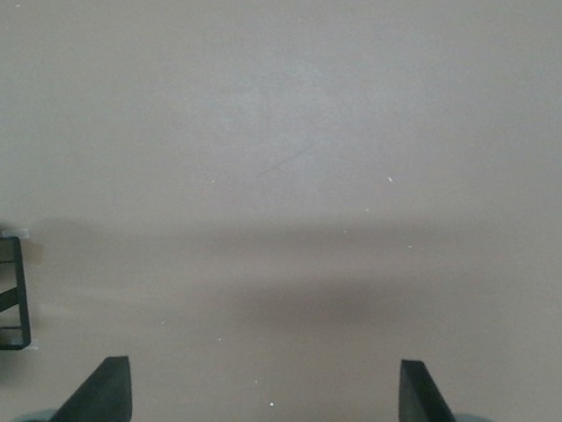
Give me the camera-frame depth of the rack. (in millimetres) 506
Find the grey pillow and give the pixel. not in frame
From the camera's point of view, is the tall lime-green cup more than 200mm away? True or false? not visible
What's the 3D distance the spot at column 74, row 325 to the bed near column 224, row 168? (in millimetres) not in frame
